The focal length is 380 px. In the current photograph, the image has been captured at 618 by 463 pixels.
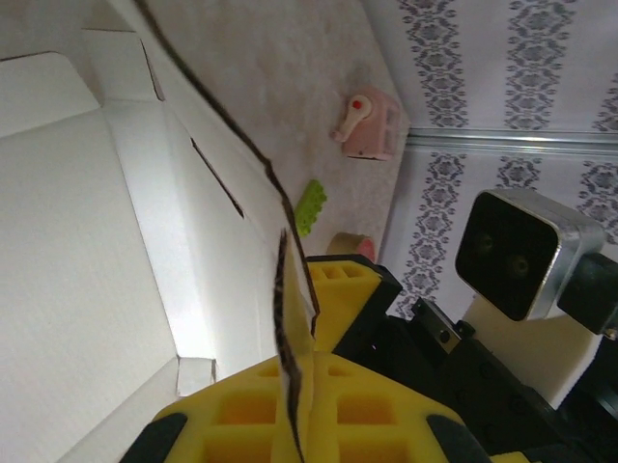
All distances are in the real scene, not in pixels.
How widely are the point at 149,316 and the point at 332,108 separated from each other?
32.0cm

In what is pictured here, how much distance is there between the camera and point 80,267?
0.735 ft

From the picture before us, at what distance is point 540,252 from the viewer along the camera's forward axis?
0.129m

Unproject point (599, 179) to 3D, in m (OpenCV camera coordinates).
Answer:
(0.517, -0.096, 0.655)

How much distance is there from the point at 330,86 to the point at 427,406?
1.429 feet

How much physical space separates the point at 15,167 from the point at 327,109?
0.338 metres

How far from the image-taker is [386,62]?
61.7 centimetres

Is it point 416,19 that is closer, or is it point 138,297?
point 138,297

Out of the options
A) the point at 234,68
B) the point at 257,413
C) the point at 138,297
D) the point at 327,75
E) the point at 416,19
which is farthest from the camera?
the point at 416,19

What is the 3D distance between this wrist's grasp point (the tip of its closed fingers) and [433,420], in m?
0.038

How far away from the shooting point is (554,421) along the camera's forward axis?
132 millimetres

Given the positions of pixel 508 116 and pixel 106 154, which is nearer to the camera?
pixel 106 154

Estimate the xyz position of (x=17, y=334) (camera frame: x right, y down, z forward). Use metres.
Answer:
(-0.151, 0.053, 0.199)

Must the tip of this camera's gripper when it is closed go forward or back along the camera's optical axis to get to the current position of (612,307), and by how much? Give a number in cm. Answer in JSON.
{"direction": "forward", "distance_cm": 2.6}

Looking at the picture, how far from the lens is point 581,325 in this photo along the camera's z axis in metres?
0.130

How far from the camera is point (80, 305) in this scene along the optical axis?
0.746 feet

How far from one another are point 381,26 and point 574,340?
1.739 feet

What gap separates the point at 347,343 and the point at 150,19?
0.762 ft

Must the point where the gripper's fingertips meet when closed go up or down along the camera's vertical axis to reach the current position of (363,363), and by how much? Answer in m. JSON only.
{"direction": "down", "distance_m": 0.034}

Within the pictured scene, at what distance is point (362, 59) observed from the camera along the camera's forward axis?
0.512m

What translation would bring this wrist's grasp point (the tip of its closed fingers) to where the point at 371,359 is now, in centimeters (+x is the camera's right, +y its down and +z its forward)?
(3.5, 3.2, 10.6)

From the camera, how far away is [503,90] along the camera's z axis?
2.010 ft

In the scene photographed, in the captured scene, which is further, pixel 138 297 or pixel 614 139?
pixel 614 139

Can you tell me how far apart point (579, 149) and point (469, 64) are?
277mm

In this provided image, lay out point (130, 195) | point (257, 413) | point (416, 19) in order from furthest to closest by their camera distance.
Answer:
point (416, 19) > point (130, 195) > point (257, 413)

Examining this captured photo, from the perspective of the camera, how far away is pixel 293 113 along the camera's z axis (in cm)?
39.1

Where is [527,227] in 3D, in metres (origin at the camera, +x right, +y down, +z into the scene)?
(0.079, -0.003, 0.132)
